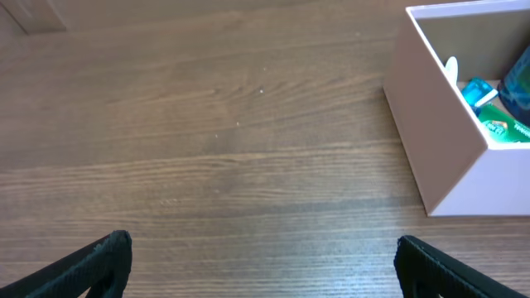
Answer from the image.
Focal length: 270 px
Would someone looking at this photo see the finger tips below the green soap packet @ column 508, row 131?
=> Yes.
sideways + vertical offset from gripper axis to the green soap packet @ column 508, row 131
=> Right: 234 mm; down: 24 mm.
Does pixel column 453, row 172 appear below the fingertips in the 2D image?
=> No.
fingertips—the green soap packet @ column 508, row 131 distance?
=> 290 mm.
